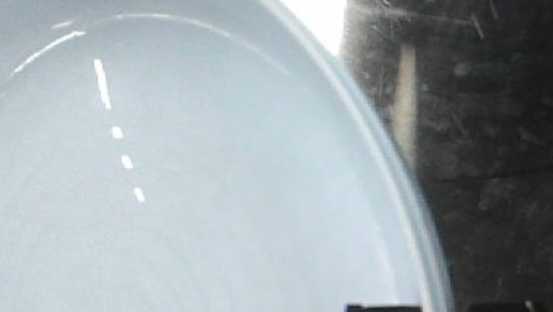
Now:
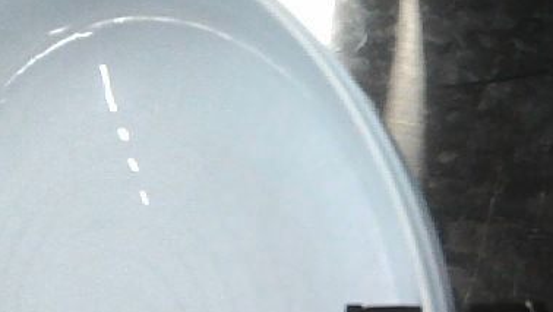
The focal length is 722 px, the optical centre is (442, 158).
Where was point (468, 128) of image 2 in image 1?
[467, 230]
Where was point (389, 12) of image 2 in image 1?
[386, 91]
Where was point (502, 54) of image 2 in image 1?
[506, 145]
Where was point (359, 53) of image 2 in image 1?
hidden
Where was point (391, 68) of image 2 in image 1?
hidden
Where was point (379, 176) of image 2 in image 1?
moved
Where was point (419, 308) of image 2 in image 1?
on the gripper
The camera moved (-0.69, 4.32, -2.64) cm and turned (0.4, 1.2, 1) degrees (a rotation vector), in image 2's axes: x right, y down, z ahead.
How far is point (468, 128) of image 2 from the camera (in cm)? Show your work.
In image 1: (467, 230)
Lens distortion: small
With the camera's turn undone = (467, 230) rotated by (-0.4, -1.2, -1) degrees = (453, 235)
Disparity in y = 235 - 128 = 107 px
Pixels from centre = 235 - 158 = 77 px
Depth = (focal length × move down - pixels from centre × move ahead) / disparity = (722 × 4.32 - 77 × (-2.64)) / 107 = (3119.04 - (-203.28)) / 107 = 3322.32 / 107 = 31.0 cm
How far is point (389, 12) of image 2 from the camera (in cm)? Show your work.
In image 1: (386, 91)
Lens distortion: small
With the camera's turn undone = (386, 91) rotated by (-0.4, -1.2, -1) degrees = (370, 97)
Disparity in y = 97 - 12 = 85 px
Pixels from centre = 97 - 158 = -61 px
Depth = (focal length × move down - pixels from centre × move ahead) / disparity = (722 × 4.32 - (-61) × (-2.64)) / 85 = (3119.04 - 161.04) / 85 = 2958 / 85 = 34.8 cm
